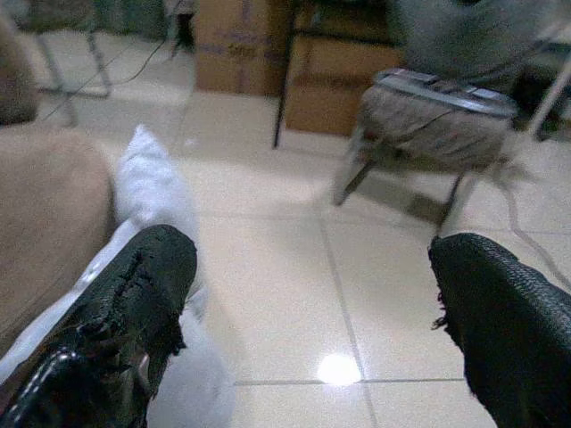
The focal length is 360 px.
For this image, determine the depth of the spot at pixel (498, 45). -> about 951 mm
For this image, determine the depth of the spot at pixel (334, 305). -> about 910 mm
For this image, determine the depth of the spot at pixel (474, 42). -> about 959 mm
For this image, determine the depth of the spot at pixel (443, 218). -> about 1281 mm
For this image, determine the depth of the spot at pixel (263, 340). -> about 810 mm
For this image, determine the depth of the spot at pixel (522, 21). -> about 905 mm
